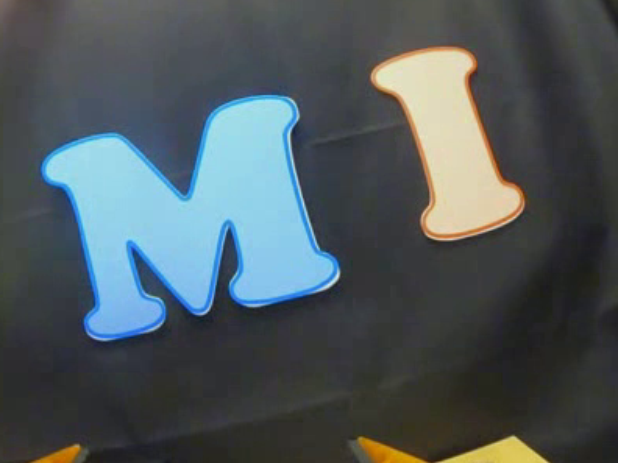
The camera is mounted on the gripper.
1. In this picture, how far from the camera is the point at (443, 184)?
68.4 cm
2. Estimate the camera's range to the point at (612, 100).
69.9 cm
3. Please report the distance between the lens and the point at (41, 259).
57.8 cm
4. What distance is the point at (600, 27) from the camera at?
69.0 cm
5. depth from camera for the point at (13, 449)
56.3 cm
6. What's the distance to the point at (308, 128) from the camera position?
65.1 cm
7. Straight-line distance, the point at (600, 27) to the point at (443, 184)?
46.3 cm
